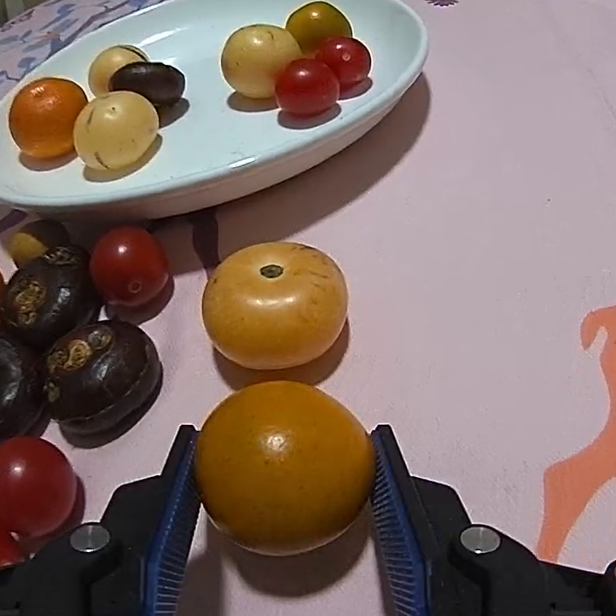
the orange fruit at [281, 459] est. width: 37 mm
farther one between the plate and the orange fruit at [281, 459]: the plate
